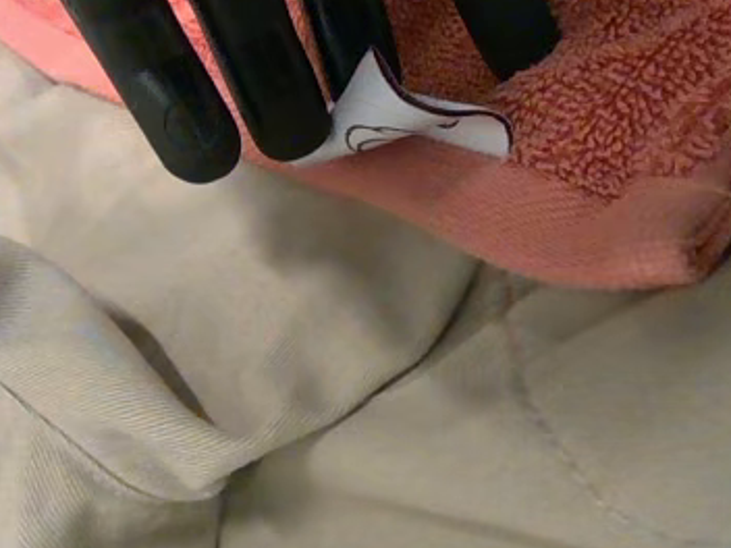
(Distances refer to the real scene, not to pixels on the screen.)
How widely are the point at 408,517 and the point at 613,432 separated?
37 mm

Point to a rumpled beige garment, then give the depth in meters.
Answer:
(285, 432), 0.131 meters

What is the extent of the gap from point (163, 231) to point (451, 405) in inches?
3.22

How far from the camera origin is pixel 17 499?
0.463 ft

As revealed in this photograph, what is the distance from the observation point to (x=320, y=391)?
131 mm

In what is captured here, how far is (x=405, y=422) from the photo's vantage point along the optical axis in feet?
0.40

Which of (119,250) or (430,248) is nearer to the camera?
(430,248)

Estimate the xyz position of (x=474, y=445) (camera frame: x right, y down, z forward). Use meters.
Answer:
(0.015, 0.024, 0.114)

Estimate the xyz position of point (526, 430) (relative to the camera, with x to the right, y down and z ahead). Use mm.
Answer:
(22, 21, 109)

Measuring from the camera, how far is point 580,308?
0.11 metres

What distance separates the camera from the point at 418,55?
14.6 centimetres

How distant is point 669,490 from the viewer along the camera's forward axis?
0.317ft

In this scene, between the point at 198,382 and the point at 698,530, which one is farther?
the point at 198,382

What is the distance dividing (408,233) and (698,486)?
59 mm

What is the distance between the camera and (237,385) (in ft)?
0.46

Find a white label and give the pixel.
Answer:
(408, 127)

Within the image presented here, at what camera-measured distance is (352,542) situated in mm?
130

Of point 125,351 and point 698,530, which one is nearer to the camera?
point 698,530

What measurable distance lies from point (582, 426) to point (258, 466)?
65 millimetres
